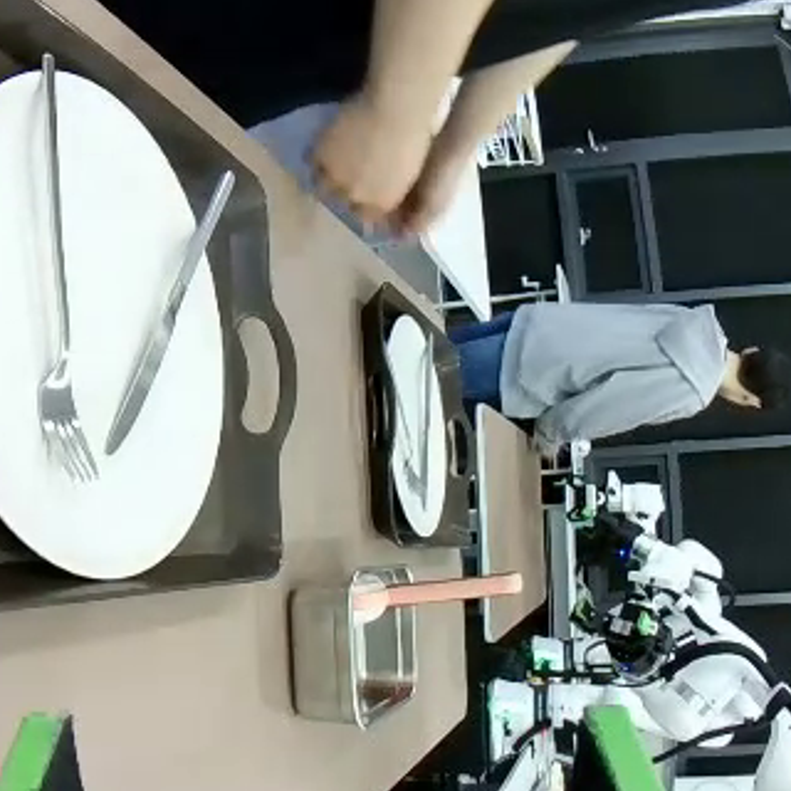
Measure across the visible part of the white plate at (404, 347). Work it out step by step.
Real size ≈ 25.4 cm
Opposite edges: (413, 319), (422, 534)
Size in the image = √((422 - 413)² + (534 - 319)²) = 215 px
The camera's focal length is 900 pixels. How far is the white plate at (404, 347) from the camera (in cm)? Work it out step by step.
Depth = focal length × real size / size in the image = 900 × 25.4 / 215 = 106.3 cm
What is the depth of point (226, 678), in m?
0.590
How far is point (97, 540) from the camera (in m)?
0.426
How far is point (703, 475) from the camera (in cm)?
391.2
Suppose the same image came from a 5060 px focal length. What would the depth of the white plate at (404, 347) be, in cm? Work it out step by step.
Depth = focal length × real size / size in the image = 5060 × 25.4 / 215 = 597.8 cm
